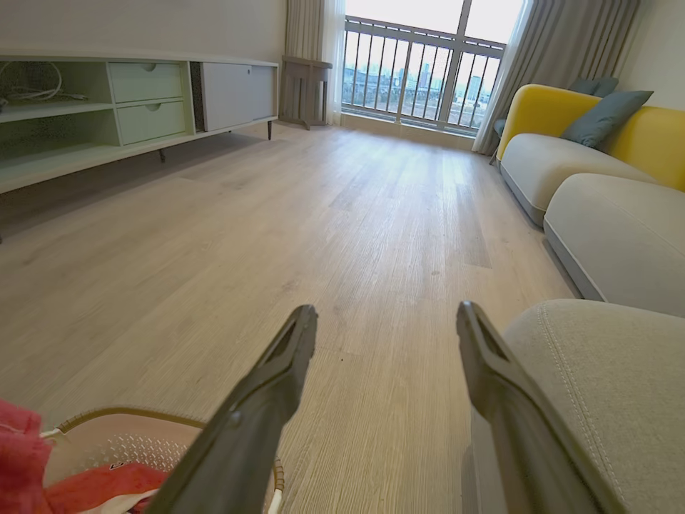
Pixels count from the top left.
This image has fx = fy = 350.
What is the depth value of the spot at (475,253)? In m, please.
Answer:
1.39 meters
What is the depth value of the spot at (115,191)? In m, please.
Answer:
1.58 meters
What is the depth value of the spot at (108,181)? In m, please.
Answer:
1.67 meters
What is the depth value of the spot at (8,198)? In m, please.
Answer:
1.42 meters
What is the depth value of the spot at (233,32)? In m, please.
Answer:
2.64 meters
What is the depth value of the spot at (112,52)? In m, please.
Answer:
1.29 meters
